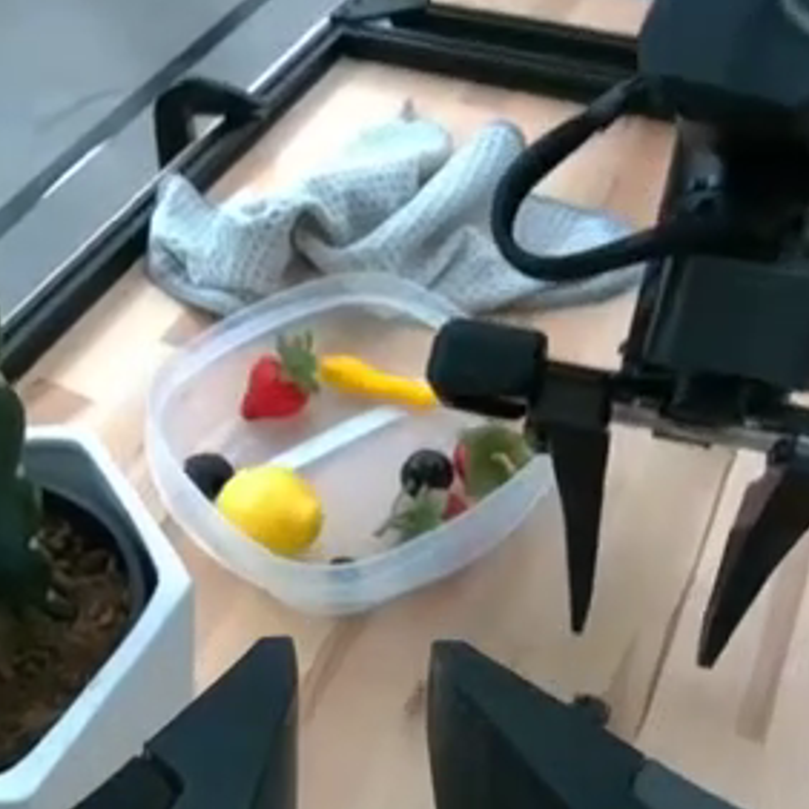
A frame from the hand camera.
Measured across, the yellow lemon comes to 0.048 m.
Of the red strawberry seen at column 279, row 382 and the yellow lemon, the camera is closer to the yellow lemon.
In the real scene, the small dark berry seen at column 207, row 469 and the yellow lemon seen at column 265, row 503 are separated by 0.046 m, point to point.
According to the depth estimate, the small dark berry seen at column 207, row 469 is 0.457 m from the camera.
